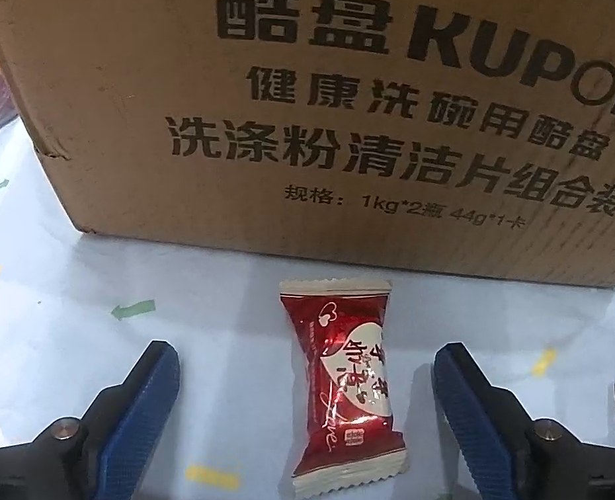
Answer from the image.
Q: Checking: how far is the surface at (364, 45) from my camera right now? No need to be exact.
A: Around 7 cm
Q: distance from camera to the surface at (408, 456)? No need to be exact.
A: Around 11 cm
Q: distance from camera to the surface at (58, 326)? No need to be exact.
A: Around 12 cm
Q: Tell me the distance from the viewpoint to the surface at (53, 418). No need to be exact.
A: Around 10 cm
